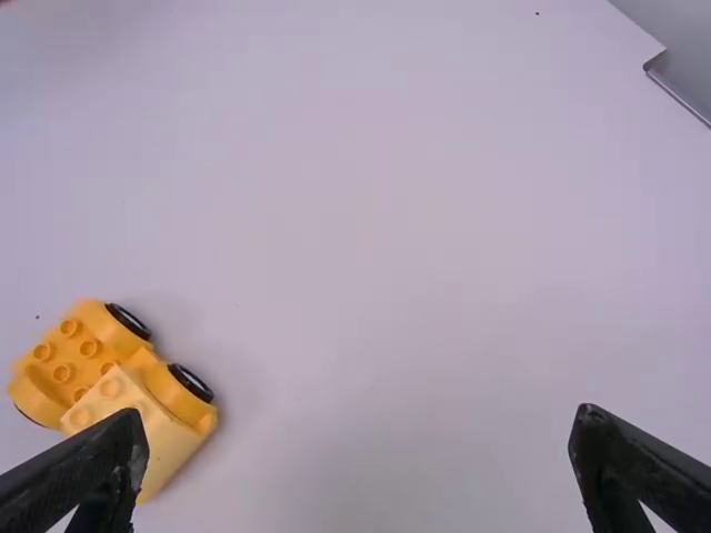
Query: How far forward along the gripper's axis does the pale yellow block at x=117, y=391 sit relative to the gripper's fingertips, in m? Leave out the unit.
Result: 0.076
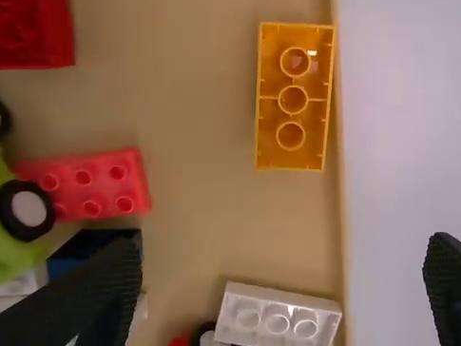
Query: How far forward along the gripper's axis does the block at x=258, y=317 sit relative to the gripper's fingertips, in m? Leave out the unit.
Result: 0.062
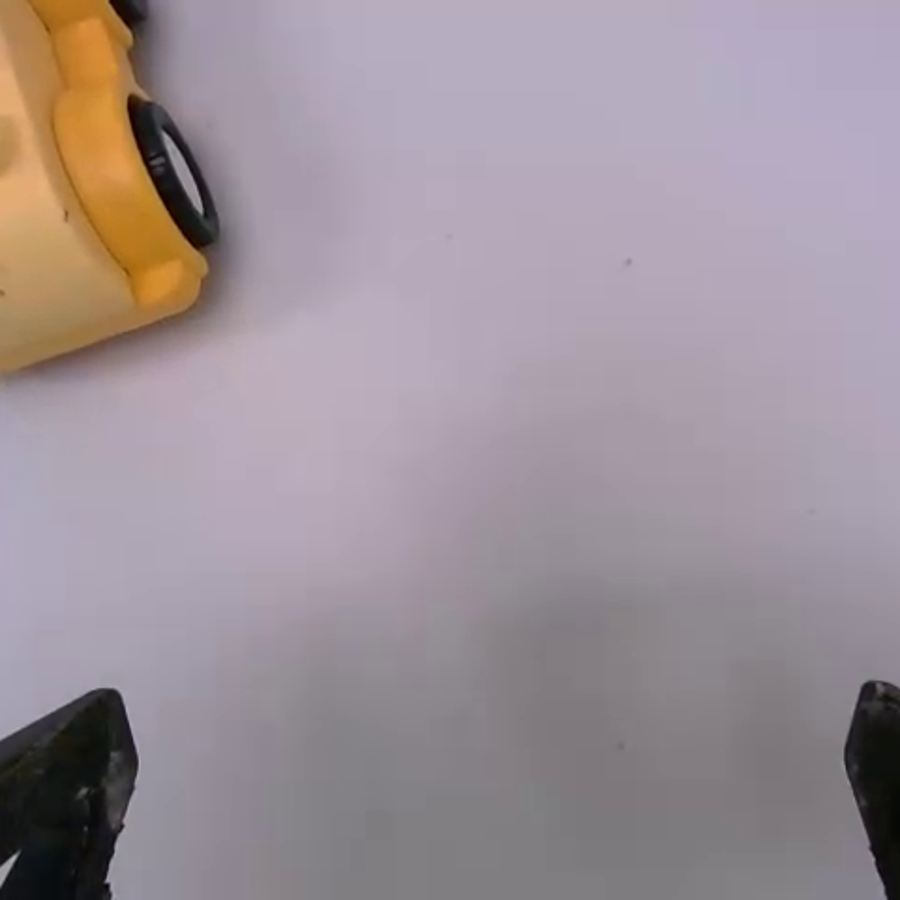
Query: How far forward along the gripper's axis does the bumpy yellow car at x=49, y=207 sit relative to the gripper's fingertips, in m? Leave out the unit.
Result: 0.049
